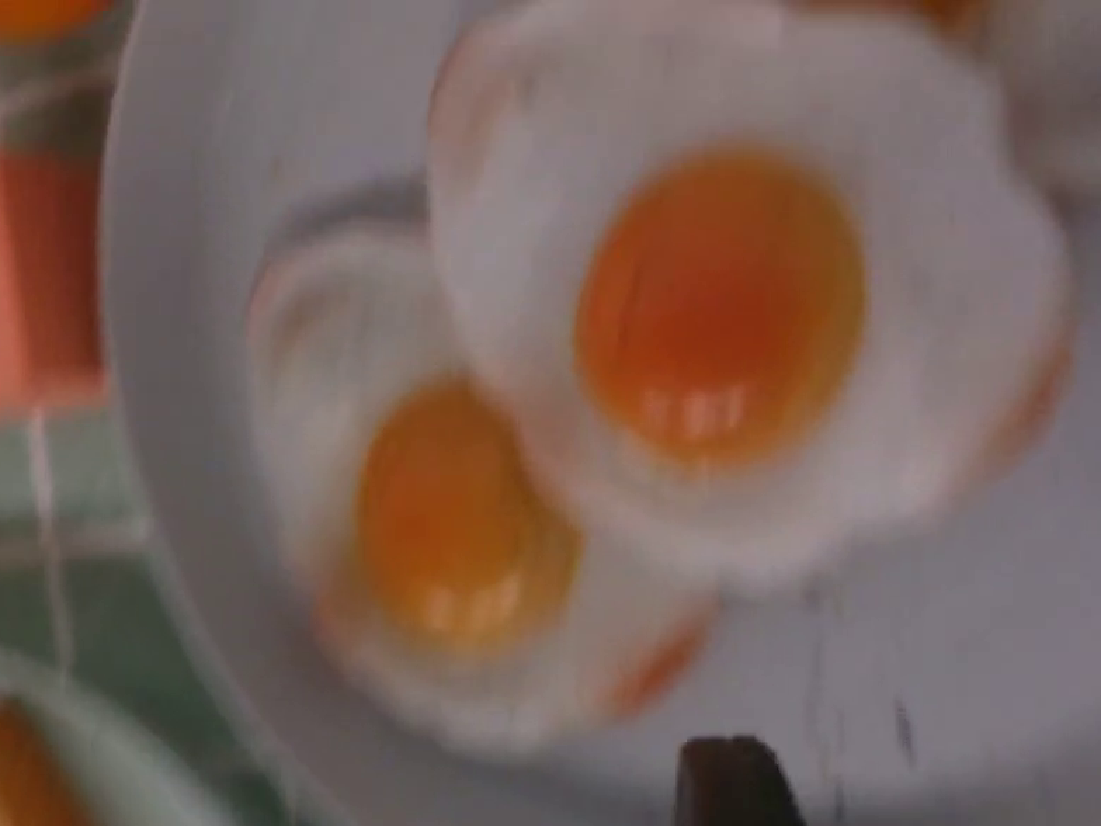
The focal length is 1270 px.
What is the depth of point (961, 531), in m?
0.170
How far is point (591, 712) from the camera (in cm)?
19.3
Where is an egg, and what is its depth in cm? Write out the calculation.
Position in the image: (723, 297)
Opposite edges: (445, 296), (1070, 296)
Apparent size = 1070 - 445 = 625 px
Real size ≈ 8.4 cm
Depth = focal length * real size / apparent size = 1270 * 8.4 / 625 = 17.1 cm
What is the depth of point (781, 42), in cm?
16.1
